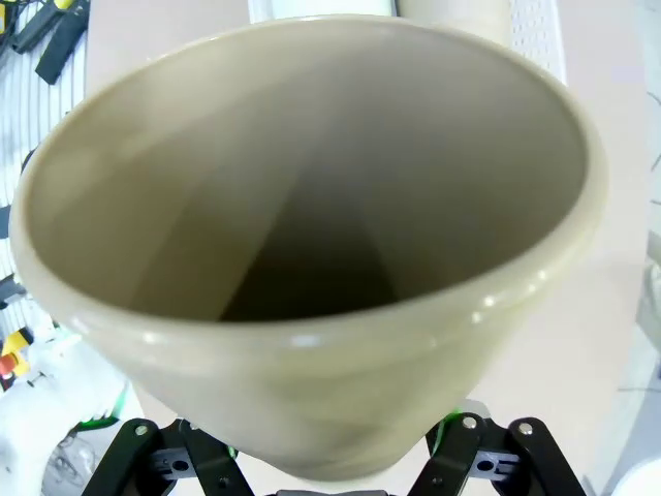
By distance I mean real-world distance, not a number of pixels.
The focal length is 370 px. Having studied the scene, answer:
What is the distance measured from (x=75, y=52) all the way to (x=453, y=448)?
68.5cm

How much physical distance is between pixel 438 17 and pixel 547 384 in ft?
1.269

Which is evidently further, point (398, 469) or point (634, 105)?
point (398, 469)

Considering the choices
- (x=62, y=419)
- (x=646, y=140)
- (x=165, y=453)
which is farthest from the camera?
(x=62, y=419)

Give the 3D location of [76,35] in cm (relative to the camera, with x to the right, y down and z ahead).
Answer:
(-40.9, -36.0, 41.9)

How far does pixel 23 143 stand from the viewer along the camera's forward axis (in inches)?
18.95

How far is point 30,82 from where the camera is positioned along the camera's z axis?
45.0cm

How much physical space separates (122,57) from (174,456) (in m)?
0.378

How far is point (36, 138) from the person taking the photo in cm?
47.7

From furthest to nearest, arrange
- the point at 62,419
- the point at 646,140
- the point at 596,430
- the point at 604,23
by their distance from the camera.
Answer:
the point at 62,419 > the point at 596,430 > the point at 646,140 > the point at 604,23

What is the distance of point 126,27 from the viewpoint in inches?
11.48

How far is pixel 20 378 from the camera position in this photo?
0.386 m

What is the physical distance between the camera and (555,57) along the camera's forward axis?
0.200 metres

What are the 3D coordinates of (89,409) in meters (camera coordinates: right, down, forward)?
(-0.399, 0.246, 0.490)

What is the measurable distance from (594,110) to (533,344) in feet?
0.795

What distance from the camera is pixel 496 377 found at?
0.352 m

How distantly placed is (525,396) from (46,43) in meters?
0.878

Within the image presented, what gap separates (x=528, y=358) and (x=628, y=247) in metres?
0.160

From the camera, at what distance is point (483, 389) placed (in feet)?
1.170

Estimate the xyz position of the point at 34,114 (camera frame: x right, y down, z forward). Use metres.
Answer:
(-0.518, -0.254, 0.466)

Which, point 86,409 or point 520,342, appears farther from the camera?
point 86,409

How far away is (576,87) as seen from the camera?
27.0cm

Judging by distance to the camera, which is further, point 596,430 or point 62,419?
point 62,419
